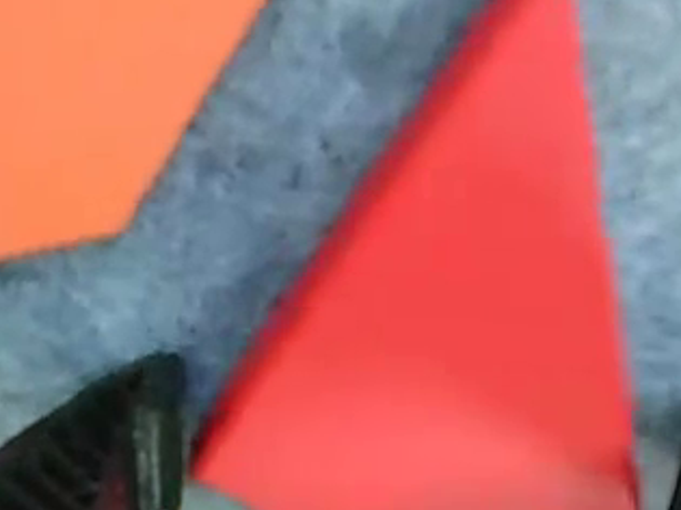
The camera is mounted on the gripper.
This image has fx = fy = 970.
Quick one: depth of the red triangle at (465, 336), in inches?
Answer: 4.1 in or so.
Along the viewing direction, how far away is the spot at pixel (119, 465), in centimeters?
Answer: The depth is 10.4 cm.
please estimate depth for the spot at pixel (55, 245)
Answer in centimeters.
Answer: 9.7 cm from the camera.
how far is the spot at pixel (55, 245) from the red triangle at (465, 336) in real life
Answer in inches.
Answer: That's roughly 1.7 in.
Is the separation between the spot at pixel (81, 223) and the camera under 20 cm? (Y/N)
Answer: Y
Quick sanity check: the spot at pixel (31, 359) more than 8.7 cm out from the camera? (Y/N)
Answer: Y
